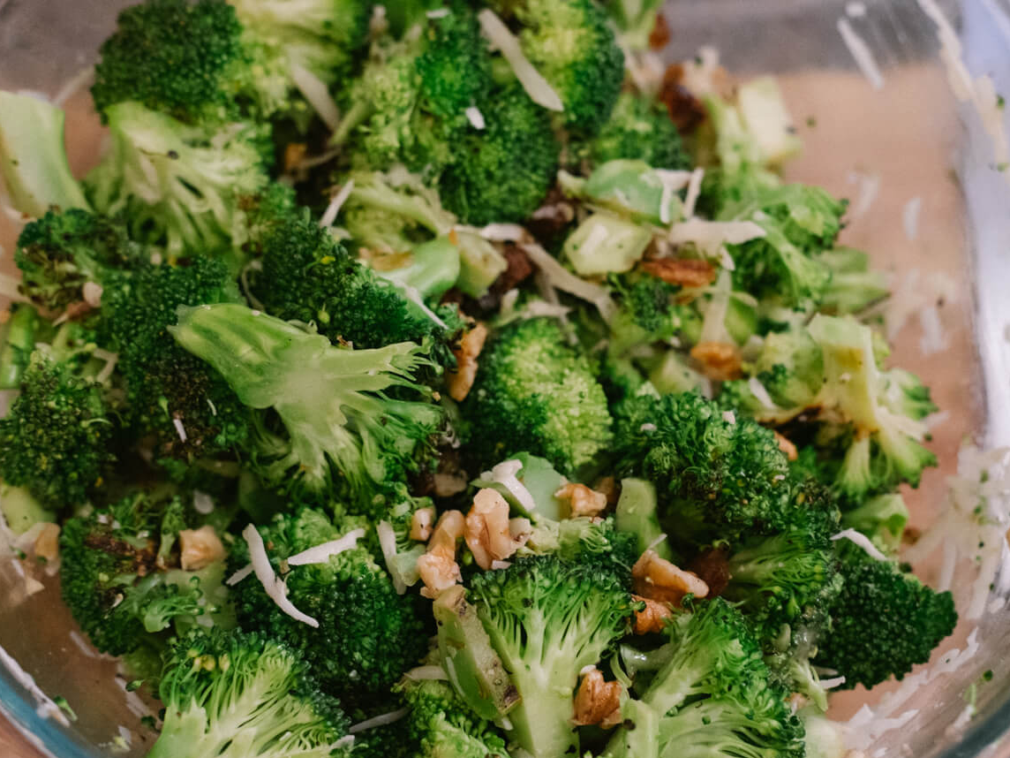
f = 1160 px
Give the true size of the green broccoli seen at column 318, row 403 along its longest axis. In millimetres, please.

49 millimetres

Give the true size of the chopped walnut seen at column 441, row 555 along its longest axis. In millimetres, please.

16 millimetres

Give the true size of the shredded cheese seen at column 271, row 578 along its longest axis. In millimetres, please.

21 millimetres

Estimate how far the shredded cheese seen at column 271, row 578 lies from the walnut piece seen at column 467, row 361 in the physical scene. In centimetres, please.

5.5 centimetres

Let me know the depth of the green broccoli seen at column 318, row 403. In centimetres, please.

20.1 centimetres

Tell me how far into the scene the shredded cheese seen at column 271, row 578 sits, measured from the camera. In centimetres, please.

20.0 centimetres

